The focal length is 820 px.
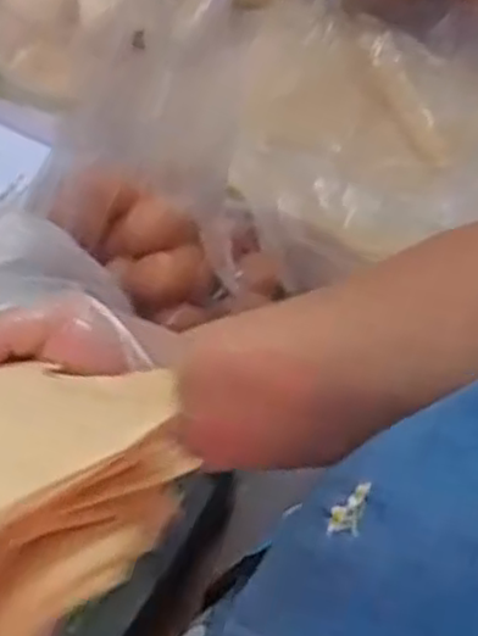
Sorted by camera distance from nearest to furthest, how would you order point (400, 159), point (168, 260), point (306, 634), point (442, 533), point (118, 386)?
point (442, 533) < point (306, 634) < point (118, 386) < point (168, 260) < point (400, 159)

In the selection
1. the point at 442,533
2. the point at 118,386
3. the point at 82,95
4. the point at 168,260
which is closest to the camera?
the point at 442,533

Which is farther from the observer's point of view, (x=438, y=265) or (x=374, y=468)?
(x=438, y=265)

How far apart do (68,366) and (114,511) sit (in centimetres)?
9.1

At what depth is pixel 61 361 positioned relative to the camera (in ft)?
1.184

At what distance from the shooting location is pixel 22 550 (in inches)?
10.52

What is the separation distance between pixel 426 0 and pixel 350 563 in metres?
0.628

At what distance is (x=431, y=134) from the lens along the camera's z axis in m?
0.731

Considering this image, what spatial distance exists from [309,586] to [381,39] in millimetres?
574

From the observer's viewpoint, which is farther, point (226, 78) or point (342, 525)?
point (226, 78)

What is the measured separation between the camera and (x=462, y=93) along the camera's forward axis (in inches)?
29.19

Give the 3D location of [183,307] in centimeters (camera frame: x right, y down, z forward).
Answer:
(-4.4, -0.9, 65.4)

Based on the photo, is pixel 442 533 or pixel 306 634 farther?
pixel 306 634

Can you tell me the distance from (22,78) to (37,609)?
0.650 meters

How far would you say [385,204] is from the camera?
0.565m

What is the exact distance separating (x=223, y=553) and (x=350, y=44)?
45.8cm

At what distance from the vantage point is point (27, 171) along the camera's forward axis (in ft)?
2.501

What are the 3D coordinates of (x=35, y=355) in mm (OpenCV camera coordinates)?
(-89, 16, 361)

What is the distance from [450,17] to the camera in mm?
758

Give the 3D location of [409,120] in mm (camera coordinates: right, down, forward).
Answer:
(155, -181, 735)

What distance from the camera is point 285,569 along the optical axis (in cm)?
32.1

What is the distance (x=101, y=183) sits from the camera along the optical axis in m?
0.698

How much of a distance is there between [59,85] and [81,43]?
0.054 meters
